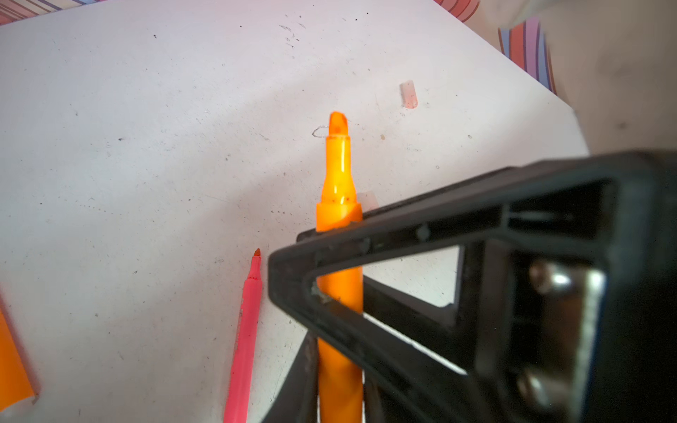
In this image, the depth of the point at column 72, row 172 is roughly 22 centimeters.
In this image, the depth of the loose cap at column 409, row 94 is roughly 33 centimeters.
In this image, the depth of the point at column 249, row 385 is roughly 18 centimeters.
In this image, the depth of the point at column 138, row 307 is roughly 19 centimeters.
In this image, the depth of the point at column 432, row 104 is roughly 34 centimeters.
